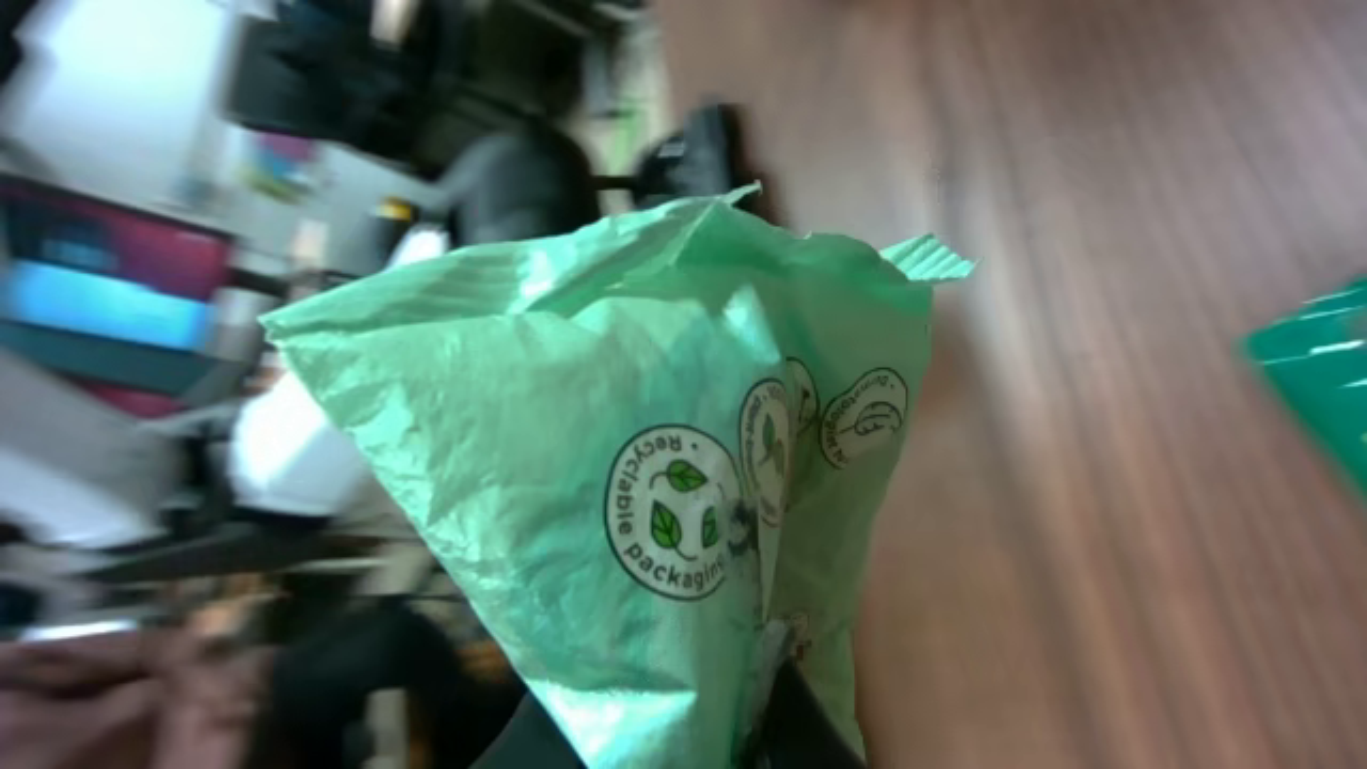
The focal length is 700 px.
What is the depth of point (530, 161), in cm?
28.7
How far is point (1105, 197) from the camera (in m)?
0.25
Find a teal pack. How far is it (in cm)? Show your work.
Position in the image: (620, 391)
Endpoints: (544, 703), (631, 215)
Size in pixels = √((631 − 544)² + (703 − 215)²) = 496 px
True size ≈ 5.2 cm
Distance = focal length × true size ÷ size in pixels = 700 × 5.2 ÷ 496 = 7.3 cm
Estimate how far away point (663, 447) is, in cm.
6.8
